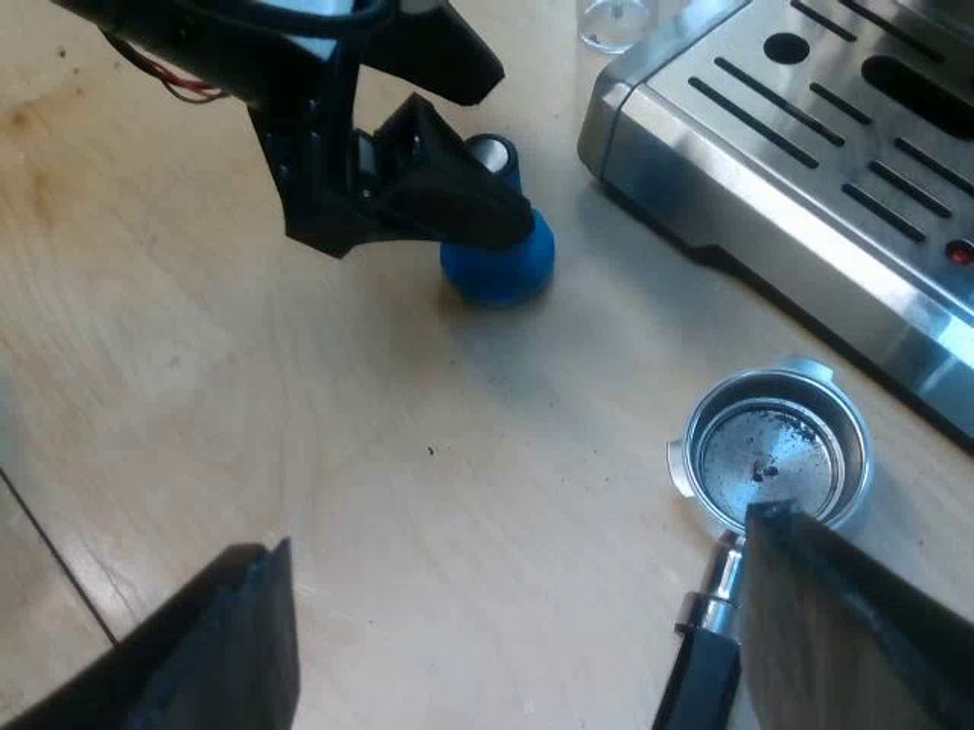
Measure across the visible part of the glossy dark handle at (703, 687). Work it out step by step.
Real size ≈ 2.1 cm
Edge pixels: (669, 676), (734, 698)
Size in pixels = √((734 − 669)² + (698 − 676)²) = 69 px
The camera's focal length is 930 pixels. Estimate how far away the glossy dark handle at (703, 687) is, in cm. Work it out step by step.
Distance from the camera = focal length × real size / size in pixels = 930 × 2.1 / 69 = 28.3 cm
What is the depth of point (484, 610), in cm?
34.9
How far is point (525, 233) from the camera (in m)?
0.343
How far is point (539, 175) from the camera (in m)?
0.445
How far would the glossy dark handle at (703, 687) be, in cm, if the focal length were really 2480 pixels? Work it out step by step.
Distance from the camera = focal length × real size / size in pixels = 2480 × 2.1 / 69 = 75.5 cm
